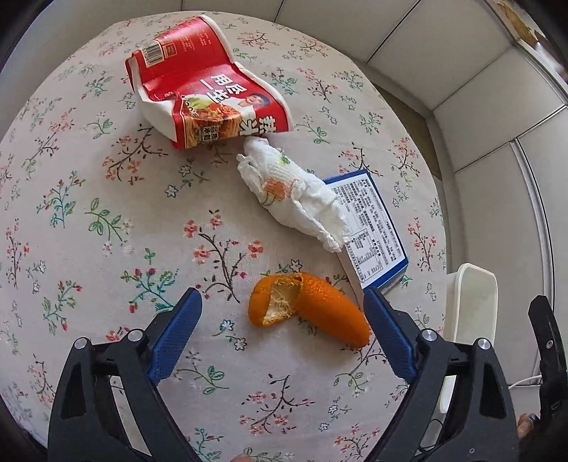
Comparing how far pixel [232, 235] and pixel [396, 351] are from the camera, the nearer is pixel [396, 351].
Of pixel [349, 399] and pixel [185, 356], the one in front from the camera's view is pixel [185, 356].
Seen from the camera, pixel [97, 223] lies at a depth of 0.111 m.
